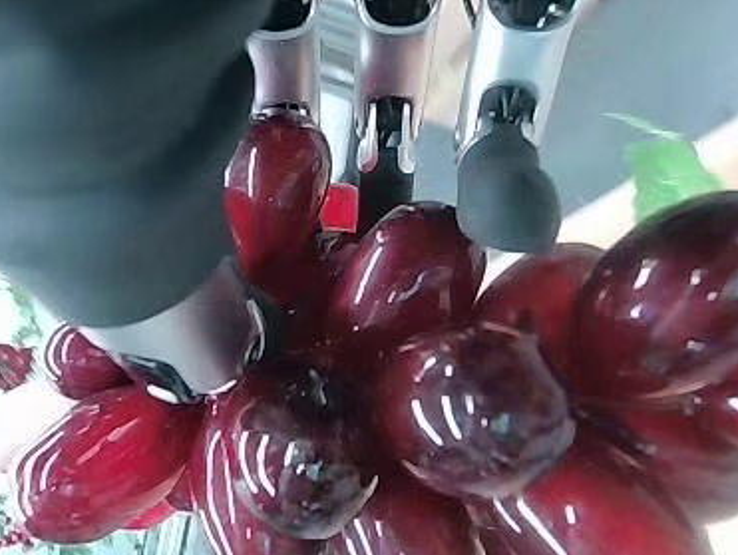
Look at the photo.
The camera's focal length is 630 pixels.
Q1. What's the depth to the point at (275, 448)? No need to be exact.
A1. 10 cm

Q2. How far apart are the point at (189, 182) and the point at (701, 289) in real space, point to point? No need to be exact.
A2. 7 cm

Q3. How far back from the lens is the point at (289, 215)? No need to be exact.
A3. 13 cm

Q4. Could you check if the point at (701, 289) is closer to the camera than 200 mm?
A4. Yep

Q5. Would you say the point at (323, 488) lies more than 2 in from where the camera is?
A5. Yep

